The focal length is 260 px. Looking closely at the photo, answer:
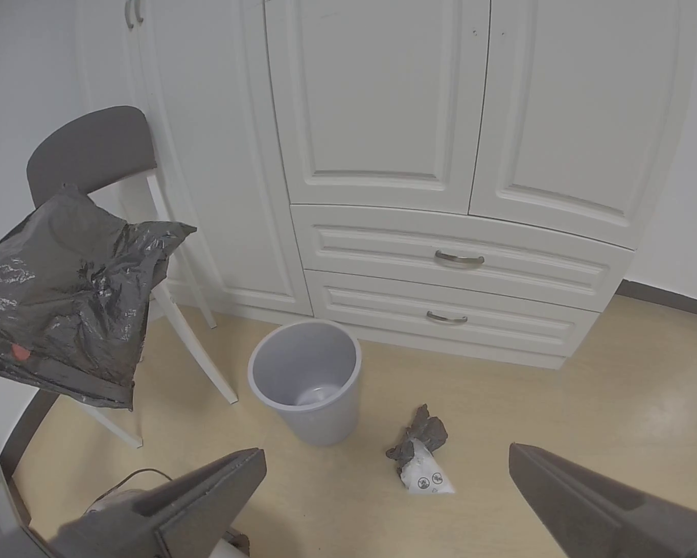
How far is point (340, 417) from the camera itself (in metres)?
0.484

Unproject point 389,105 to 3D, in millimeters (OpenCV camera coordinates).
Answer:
(65, -317, 440)

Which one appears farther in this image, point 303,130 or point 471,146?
point 303,130

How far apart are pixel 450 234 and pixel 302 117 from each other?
38.5 centimetres

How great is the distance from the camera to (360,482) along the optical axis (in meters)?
0.484

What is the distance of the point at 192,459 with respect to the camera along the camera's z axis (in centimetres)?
54.7

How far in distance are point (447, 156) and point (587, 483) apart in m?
0.520

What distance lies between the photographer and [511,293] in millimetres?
555

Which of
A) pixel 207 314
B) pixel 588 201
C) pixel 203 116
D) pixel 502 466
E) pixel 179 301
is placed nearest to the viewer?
pixel 588 201

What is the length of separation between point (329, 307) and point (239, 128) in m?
0.523

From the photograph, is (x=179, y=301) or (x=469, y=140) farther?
(x=179, y=301)

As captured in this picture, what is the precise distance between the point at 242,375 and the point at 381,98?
80.1cm

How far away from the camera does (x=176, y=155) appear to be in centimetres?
64.0

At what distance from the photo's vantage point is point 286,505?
453 mm

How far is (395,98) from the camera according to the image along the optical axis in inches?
16.92

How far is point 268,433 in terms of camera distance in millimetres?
604

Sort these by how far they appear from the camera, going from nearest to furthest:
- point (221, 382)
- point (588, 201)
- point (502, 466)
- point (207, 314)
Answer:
point (588, 201) < point (502, 466) < point (221, 382) < point (207, 314)

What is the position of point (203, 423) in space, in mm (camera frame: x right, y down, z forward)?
(-423, 389, 635)

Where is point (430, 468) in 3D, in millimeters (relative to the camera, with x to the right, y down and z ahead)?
(160, 379, 433)

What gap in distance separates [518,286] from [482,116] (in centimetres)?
37.3

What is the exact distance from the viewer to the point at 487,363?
70.9 cm

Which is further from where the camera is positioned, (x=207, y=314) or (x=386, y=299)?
(x=207, y=314)

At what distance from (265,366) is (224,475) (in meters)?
0.527
